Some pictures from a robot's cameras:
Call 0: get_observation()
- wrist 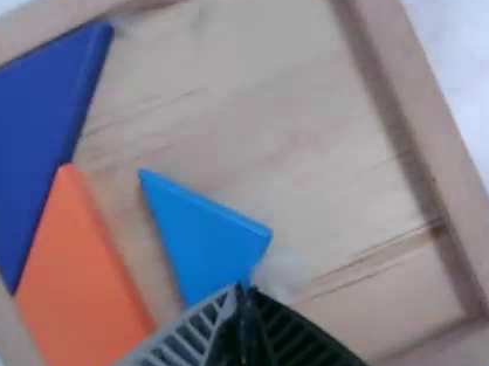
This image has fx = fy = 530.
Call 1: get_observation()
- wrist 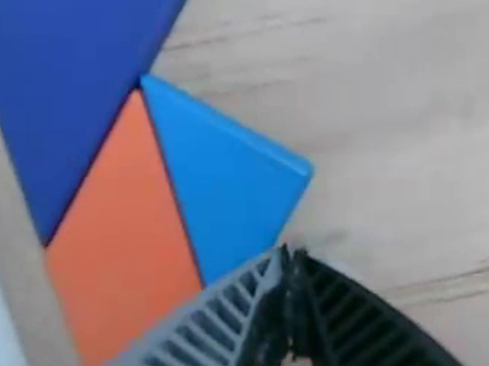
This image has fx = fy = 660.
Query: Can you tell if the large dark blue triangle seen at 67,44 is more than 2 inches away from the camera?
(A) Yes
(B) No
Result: A
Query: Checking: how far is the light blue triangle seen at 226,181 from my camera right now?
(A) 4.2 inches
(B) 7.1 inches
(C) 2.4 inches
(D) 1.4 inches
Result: A
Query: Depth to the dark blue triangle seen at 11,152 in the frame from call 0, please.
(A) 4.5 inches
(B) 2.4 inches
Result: A
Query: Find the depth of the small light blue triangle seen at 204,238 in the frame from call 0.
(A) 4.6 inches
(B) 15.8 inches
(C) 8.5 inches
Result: A
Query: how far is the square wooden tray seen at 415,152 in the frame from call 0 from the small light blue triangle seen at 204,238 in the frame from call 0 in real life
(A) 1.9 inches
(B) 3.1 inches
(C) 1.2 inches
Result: A
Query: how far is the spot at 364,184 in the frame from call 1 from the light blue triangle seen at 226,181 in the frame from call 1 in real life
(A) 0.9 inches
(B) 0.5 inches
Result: A
